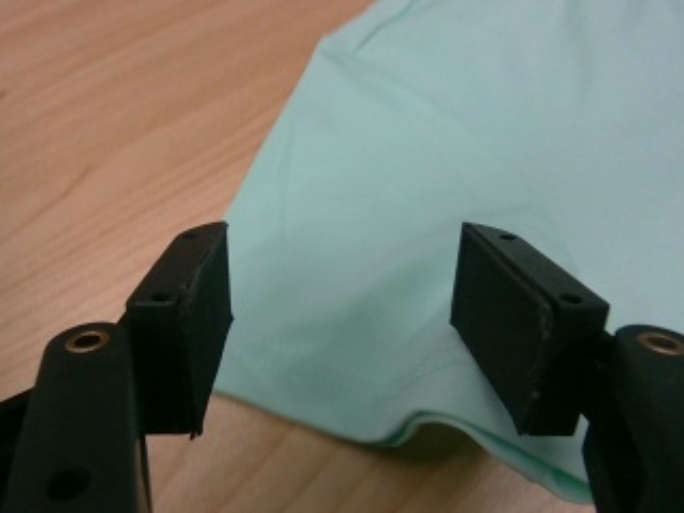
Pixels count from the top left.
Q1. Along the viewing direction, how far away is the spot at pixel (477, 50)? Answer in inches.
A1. approximately 7.2 in

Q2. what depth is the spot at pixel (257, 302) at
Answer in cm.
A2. approximately 13.7 cm

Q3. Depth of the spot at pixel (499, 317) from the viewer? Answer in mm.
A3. approximately 91 mm

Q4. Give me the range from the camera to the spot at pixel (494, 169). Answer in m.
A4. approximately 0.157 m

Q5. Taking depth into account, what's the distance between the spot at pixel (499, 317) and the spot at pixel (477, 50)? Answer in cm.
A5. approximately 13.2 cm

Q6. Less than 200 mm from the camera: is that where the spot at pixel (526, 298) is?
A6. yes

